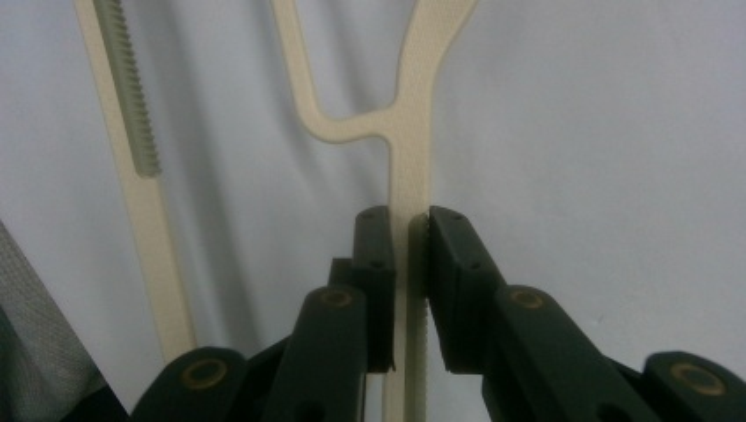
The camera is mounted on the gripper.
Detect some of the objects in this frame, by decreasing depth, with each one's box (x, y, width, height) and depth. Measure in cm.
1. gray woven fabric: [0, 222, 106, 200]; 20.0 cm
2. beige toothbrush-like stick: [76, 0, 119, 362]; 10.6 cm

